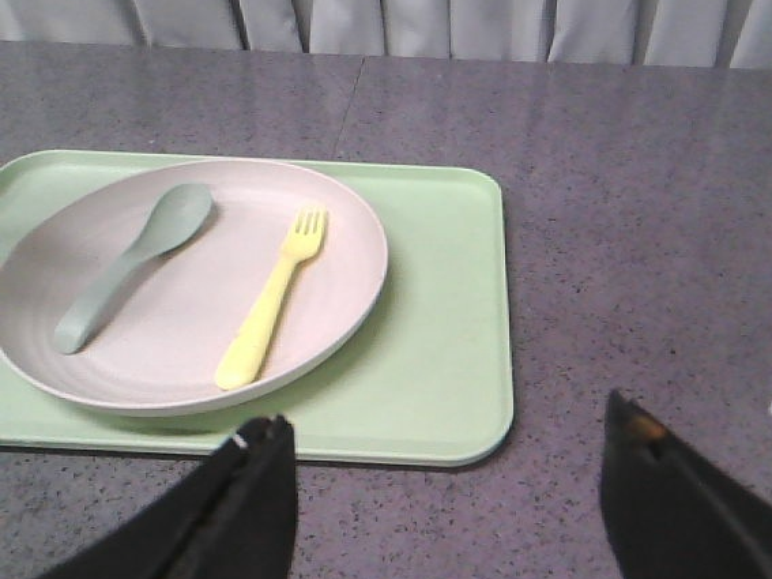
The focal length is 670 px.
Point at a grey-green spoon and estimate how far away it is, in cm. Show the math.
Position in the image: (183, 207)
Endpoints: (53, 341), (205, 187)
Apparent span = sqrt((205 - 53)^2 + (341 - 187)^2) = 216 px
True span: about 14.9 cm
Depth = focal length * true span / apparent span = 670 * 14.9 / 216 = 46.2 cm
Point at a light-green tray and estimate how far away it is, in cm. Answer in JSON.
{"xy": [415, 391], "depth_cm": 36.5}
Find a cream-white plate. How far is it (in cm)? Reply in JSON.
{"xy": [150, 364], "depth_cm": 37.7}
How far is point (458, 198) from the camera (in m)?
0.506
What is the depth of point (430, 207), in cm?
49.6
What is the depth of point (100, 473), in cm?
32.7
